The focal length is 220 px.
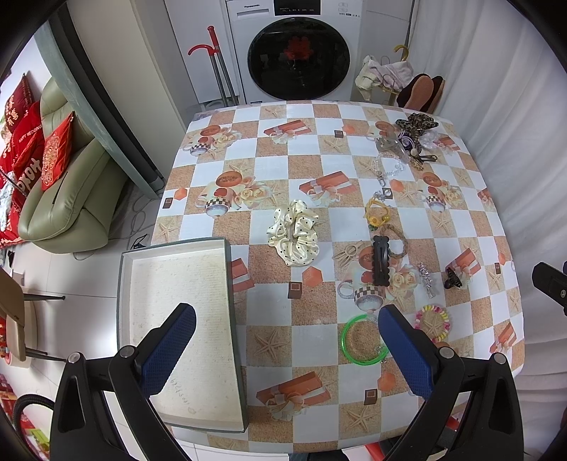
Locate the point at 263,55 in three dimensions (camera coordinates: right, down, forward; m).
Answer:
(-0.104, -0.858, 0.731)

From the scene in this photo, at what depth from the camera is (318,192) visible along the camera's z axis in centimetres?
38.2

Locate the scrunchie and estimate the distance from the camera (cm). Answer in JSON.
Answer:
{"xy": [294, 232], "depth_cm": 32.4}

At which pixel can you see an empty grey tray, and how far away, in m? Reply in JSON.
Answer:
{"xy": [124, 305], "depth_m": 0.292}

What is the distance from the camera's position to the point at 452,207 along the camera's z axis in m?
0.359

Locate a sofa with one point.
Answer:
(67, 192)

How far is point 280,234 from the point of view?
31.7 cm

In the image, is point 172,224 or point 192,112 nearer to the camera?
point 172,224

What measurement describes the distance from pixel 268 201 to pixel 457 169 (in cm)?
47.4

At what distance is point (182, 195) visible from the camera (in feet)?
1.303

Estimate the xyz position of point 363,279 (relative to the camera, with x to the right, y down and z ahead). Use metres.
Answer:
(0.119, 0.058, 0.319)

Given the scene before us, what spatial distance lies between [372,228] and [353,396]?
0.270 metres

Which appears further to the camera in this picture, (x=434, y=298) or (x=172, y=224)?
(x=172, y=224)

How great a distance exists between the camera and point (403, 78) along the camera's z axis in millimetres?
663

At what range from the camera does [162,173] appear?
1049 millimetres

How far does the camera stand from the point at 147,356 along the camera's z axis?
0.208ft

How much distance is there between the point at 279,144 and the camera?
0.433 metres

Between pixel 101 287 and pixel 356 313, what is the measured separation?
1.318m

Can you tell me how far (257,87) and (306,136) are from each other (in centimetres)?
76.1
